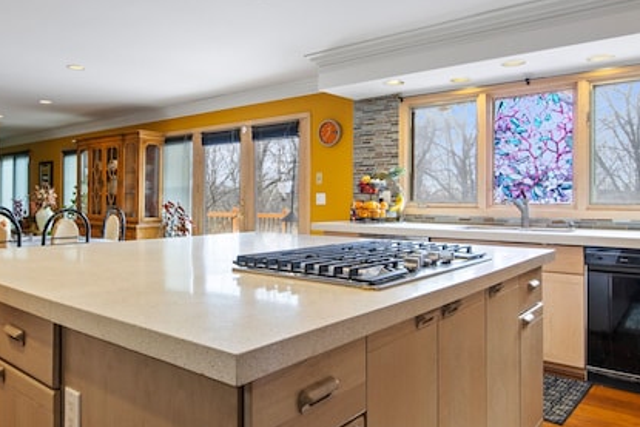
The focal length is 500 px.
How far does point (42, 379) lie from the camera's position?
1.15 metres

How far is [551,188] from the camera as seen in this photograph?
13.1ft

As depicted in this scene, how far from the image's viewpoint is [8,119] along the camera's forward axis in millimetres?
7020

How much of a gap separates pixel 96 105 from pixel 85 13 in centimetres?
338

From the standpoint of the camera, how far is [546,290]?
3328 millimetres

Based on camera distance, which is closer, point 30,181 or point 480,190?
point 480,190

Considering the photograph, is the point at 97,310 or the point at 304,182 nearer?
the point at 97,310

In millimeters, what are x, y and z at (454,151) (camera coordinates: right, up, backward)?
(1119, 528, -4450)

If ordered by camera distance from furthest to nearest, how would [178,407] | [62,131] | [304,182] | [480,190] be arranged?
1. [62,131]
2. [304,182]
3. [480,190]
4. [178,407]

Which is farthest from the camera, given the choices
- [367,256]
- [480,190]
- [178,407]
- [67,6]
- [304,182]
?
[304,182]

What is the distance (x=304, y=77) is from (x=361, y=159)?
1018 mm

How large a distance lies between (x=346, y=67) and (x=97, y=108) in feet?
12.6

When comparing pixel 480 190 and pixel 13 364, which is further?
pixel 480 190

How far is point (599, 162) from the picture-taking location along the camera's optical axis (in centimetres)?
383

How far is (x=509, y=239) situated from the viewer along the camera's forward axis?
3420mm

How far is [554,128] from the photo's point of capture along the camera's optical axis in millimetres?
3984

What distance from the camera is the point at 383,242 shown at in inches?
86.4

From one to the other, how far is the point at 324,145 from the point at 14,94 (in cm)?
360

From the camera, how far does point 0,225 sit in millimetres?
3427

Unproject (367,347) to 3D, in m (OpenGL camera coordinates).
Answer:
(0.10, -0.29, -1.11)

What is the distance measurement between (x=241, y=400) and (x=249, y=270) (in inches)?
28.3

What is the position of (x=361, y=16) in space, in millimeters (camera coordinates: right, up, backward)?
(260, 1282, -3298)

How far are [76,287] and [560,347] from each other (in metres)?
3.04
